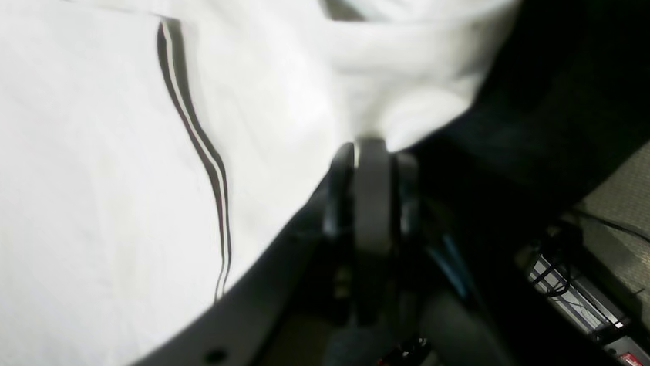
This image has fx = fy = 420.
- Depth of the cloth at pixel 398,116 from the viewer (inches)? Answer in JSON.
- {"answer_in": 4.4}
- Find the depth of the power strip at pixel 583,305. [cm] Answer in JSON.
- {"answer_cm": 71.7}
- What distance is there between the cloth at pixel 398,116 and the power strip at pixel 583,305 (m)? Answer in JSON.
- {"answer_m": 0.799}
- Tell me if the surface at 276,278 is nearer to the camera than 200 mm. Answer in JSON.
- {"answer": true}
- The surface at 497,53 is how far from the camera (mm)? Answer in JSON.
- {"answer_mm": 100}
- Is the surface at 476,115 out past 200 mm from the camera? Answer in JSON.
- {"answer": false}
